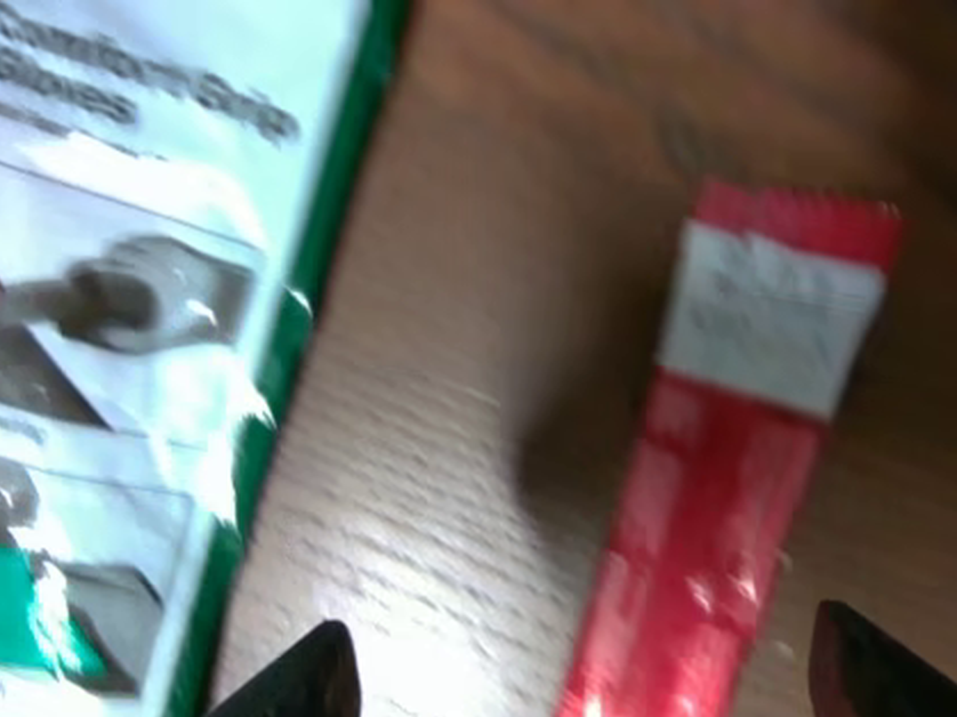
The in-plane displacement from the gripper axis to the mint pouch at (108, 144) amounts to 7.6 centimeters left and 6.0 centimeters up.
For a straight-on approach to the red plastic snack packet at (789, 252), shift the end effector 3.6 centimeters right and 4.4 centimeters up.
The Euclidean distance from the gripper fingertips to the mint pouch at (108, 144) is 11.2 centimeters.
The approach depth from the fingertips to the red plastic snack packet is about 5.0 centimeters.
